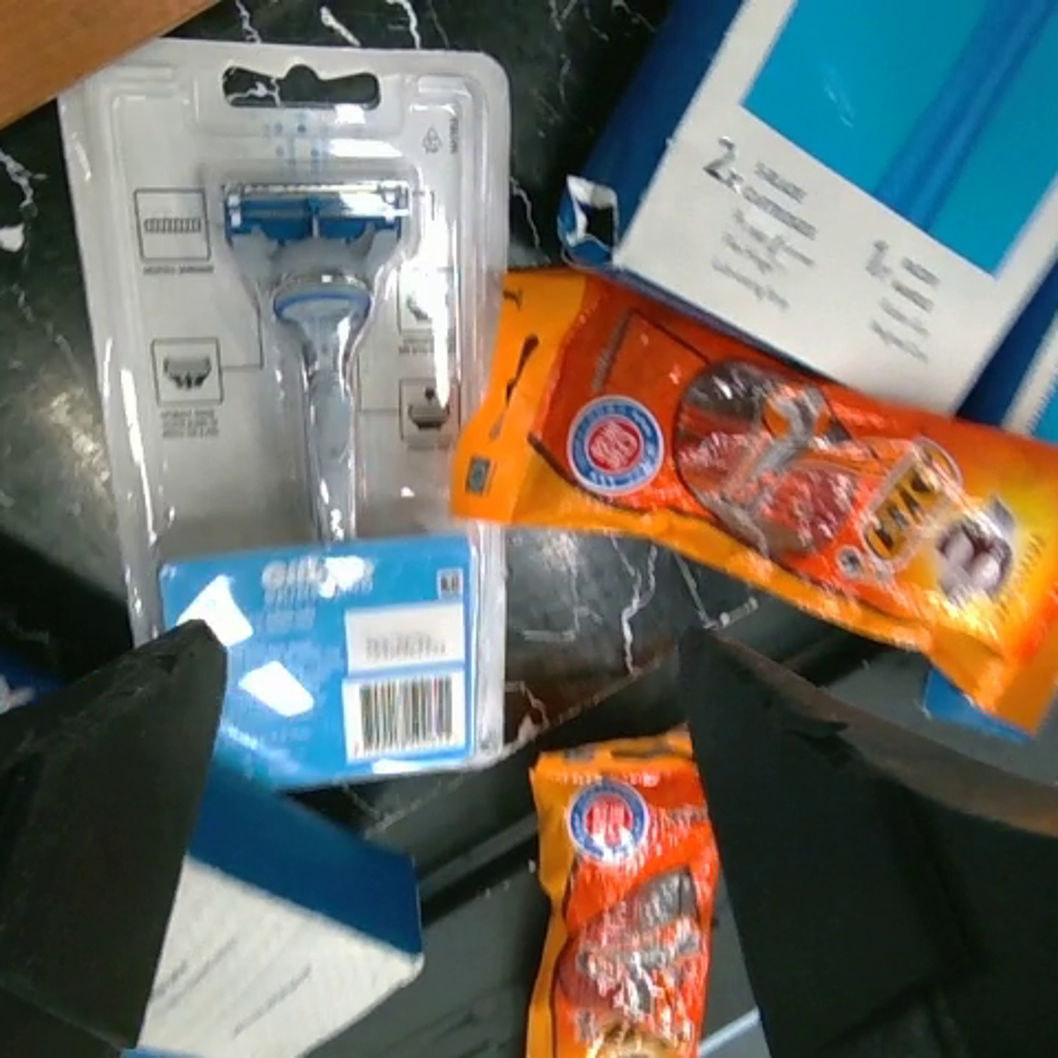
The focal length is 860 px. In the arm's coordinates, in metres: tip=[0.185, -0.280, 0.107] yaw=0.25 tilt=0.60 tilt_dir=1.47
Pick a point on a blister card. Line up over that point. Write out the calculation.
Blister card: pixel (294, 208)
Going straight down, the gripper lands at: (379, 503)
Error right in the picture: about -0.021 m
Error up in the picture: about 0.076 m
Picture right, in the arm's axes = (cos(yaw), sin(yaw)) = (cos(0.25), sin(0.25)) = (0.969, 0.247)
Picture up, in the arm's axes = (-sin(yaw), cos(yaw)) = (-0.247, 0.969)
Move = error right * picture right + error up * picture up = -0.021 * (0.969, 0.247) + 0.076 * (-0.247, 0.969) = (-0.039, 0.068) m
New position = tip + move = (0.185, -0.280) + (-0.039, 0.068) = (0.146, -0.212) m
Distance to move = sqrt((-0.039)^2 + 0.068^2) = 0.078 m
Already lined up (within 0.02 m)? 0.078 >= 0.02, so no
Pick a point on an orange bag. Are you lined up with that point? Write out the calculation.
Orange bag: pixel (970, 545)
Going straight down, the gripper lands at: (379, 503)
Error right in the picture: about 0.142 m
Error up in the picture: about -0.002 m
Picture right, in the arm's axes = (cos(yaw), sin(yaw)) = (cos(0.25), sin(0.25)) = (0.969, 0.247)
Picture up, in the arm's axes = (-sin(yaw), cos(yaw)) = (-0.247, 0.969)
Move = error right * picture right + error up * picture up = 0.142 * (0.969, 0.247) + (-0.002) * (-0.247, 0.969) = (0.138, 0.033) m
New position = tip + move = (0.185, -0.280) + (0.138, 0.033) = (0.323, -0.247) m
Distance to move = sqrt(0.138^2 + 0.033^2) = 0.142 m
Lined up (within 0.02 m)? 0.142 >= 0.02, so no
